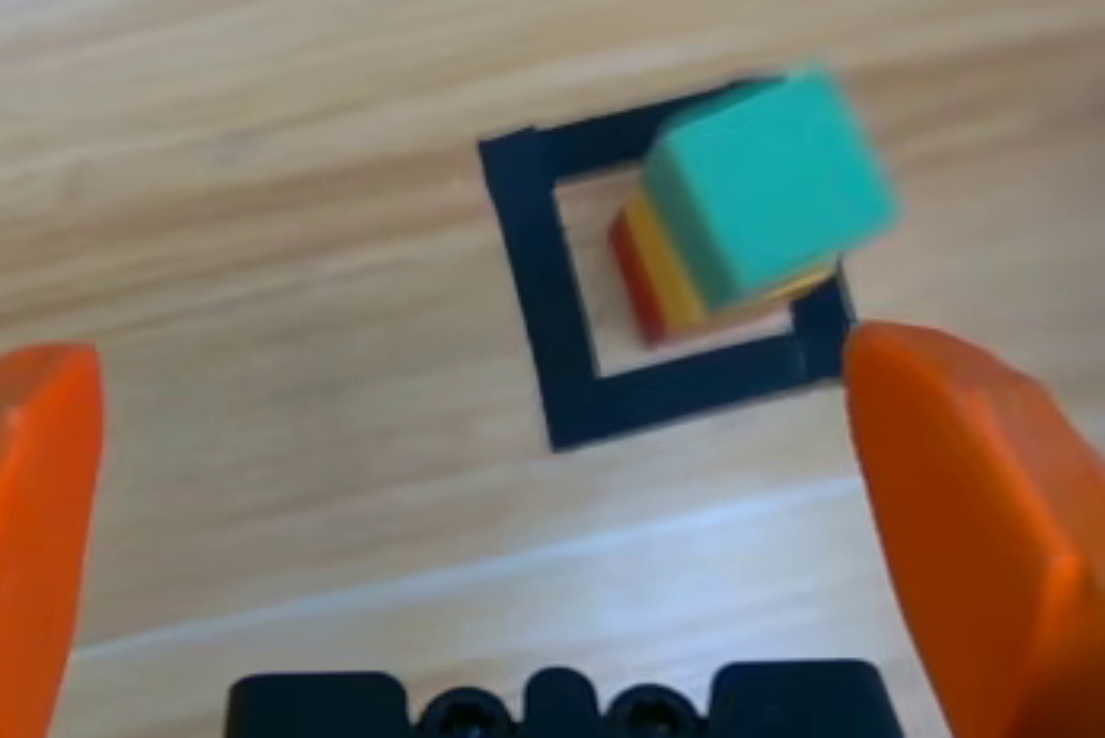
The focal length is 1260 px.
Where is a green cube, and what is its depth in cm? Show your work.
Location: (768, 186)
Endpoints: (724, 97), (809, 268)
Apparent size = √((809 - 724)² + (268 - 97)²) = 191 px
Actual size ≈ 4.3 cm
Distance from the camera = focal length × actual size / apparent size = 1260 × 4.3 / 191 = 28.4 cm
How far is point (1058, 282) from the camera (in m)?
0.392
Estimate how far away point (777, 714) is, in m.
0.078
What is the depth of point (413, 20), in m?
0.416
